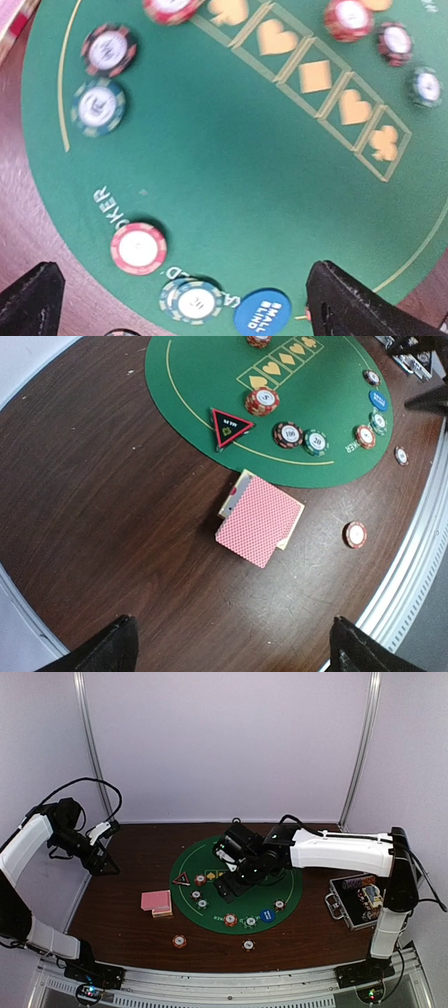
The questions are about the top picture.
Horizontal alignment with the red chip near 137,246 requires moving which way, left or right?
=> left
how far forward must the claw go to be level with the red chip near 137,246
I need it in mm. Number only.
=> 88
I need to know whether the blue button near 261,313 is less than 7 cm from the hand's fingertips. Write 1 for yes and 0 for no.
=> 0
